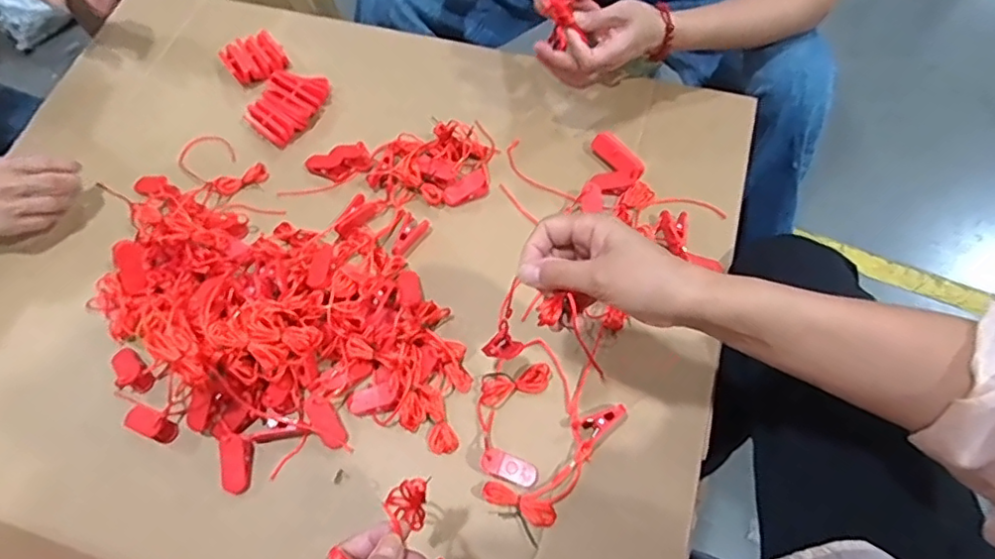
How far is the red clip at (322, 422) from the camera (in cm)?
52.1
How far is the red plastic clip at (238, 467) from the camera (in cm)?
51.3
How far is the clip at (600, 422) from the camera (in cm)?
51.5
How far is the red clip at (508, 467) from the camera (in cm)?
50.2
